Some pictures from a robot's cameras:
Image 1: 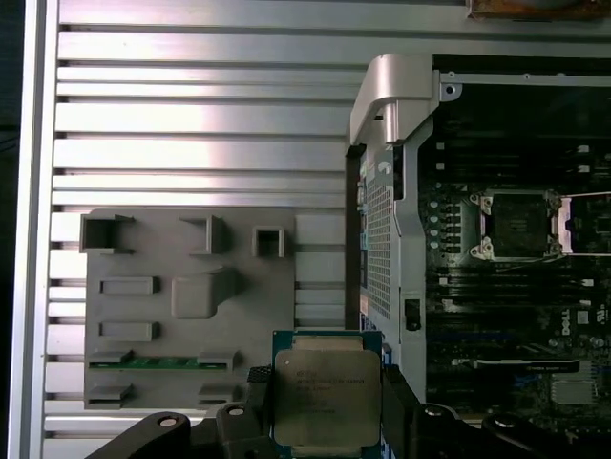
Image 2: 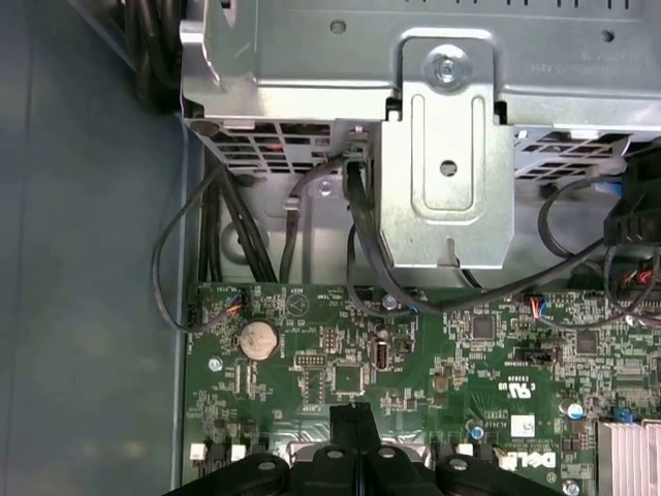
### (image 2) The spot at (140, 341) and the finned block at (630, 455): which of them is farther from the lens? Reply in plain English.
Of the spot at (140, 341) and the finned block at (630, 455), the more remote from the camera is the finned block at (630, 455).

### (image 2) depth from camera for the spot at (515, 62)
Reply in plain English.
Along the camera's viewing axis, the spot at (515, 62) is 14.8 centimetres out.

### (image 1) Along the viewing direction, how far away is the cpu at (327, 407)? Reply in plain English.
Measured from the camera, the cpu at (327, 407) is 15.0 centimetres away.

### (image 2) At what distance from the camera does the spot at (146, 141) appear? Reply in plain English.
From where the picture was taken, the spot at (146, 141) is about 17.2 centimetres away.

